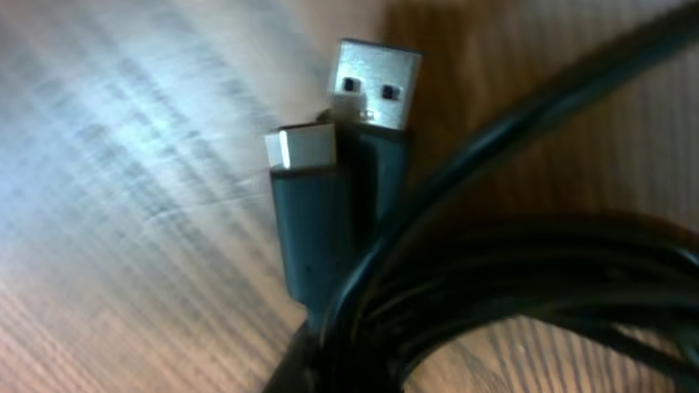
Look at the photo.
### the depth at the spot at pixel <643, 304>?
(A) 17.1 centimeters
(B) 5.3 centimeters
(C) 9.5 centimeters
(C) 9.5 centimeters

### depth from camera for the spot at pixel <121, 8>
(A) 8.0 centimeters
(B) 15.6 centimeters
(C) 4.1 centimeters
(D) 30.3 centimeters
(A) 8.0 centimeters

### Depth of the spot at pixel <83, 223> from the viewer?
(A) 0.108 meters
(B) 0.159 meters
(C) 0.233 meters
(A) 0.108 meters

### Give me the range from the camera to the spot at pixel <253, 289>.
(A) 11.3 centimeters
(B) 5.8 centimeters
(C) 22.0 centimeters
(A) 11.3 centimeters

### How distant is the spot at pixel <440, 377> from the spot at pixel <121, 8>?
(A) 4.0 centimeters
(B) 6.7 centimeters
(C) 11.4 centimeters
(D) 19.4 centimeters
(C) 11.4 centimeters

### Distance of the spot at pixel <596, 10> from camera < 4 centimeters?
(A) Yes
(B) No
(B) No

